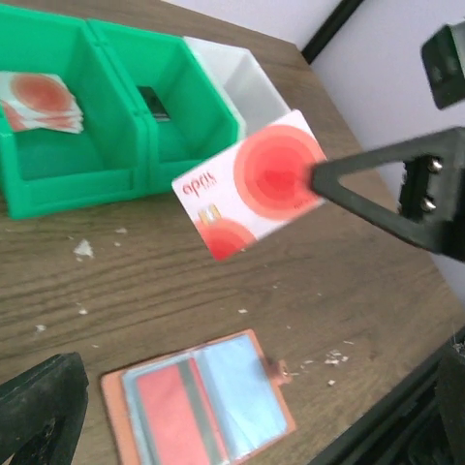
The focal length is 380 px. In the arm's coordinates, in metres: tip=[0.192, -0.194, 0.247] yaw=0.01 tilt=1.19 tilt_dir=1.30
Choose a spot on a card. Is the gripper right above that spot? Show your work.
Card: at (246, 193)
Spot straight below the gripper: below the picture
Gap right in the picture: about 0.026 m
Gap up in the picture: about 0.123 m
Picture right, in the arm's axes = (cos(yaw), sin(yaw)) = (cos(0.01), sin(0.01)) = (1.000, 0.010)
Picture up, in the arm's axes = (-sin(yaw), cos(yaw)) = (-0.010, 1.000)
Move = gap right * picture right + gap up * picture up = 0.026 * (1.000, 0.010) + 0.123 * (-0.010, 1.000) = (0.025, 0.123) m
Target = tip + move = (0.192, -0.194) + (0.025, 0.123) = (0.217, -0.071) m
Distance to move = sqrt(0.025^2 + 0.123^2) = 0.126 m
Lined up (within 0.02 m)? 0.126 >= 0.02, so no
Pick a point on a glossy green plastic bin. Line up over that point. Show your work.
Glossy green plastic bin: at (21, 41)
Spot straight below the gripper: below the picture
Gap right in the picture: about -0.148 m
Gap up in the picture: about 0.327 m
Picture right, in the arm's axes = (cos(yaw), sin(yaw)) = (cos(0.01), sin(0.01)) = (1.000, 0.010)
Picture up, in the arm's axes = (-sin(yaw), cos(yaw)) = (-0.010, 1.000)
Move = gap right * picture right + gap up * picture up = -0.148 * (1.000, 0.010) + 0.327 * (-0.010, 1.000) = (-0.151, 0.326) m
Target = tip + move = (0.192, -0.194) + (-0.151, 0.326) = (0.041, 0.132) m
Distance to move = sqrt((-0.151)^2 + 0.326^2) = 0.359 m
Lined up before moving (within 0.02 m)? 0.359 >= 0.02, so no
